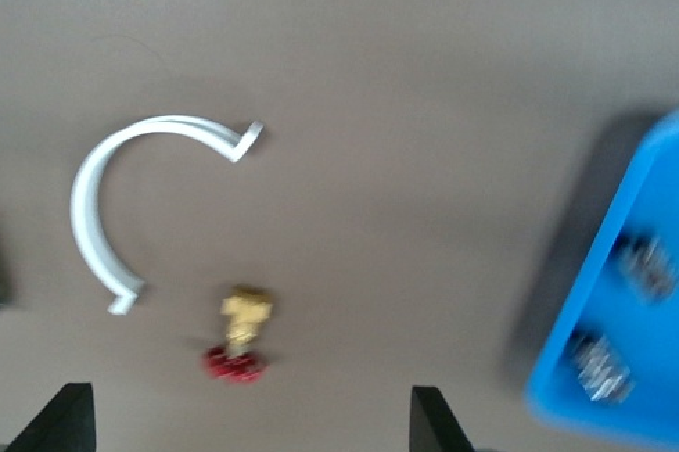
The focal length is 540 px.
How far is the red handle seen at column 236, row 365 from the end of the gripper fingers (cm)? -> ~29.6 cm
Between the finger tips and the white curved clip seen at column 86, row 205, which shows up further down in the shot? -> The finger tips
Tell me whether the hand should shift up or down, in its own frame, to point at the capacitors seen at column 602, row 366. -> Down
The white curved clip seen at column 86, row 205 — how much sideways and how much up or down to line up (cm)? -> Left: 15.0 cm and up: 4.3 cm
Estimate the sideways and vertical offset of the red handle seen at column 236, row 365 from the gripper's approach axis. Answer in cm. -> Left: 3.2 cm and down: 9.2 cm
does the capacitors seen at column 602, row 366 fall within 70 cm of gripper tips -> Yep
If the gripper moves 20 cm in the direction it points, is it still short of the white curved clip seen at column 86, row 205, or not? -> Yep
